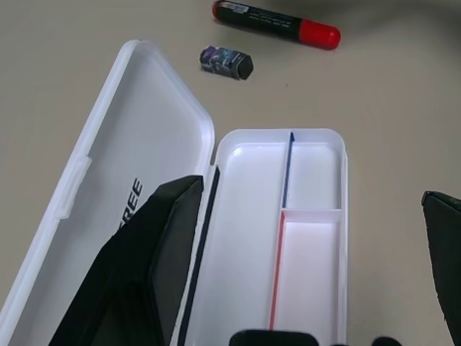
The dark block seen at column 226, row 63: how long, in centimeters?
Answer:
4.4 cm
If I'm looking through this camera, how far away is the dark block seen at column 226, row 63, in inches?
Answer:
12.3 in
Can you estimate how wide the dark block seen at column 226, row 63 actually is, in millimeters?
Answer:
22 mm
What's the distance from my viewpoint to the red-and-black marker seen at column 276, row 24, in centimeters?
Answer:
32.9 cm
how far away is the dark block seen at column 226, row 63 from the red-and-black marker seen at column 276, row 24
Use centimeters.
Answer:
5.8 cm
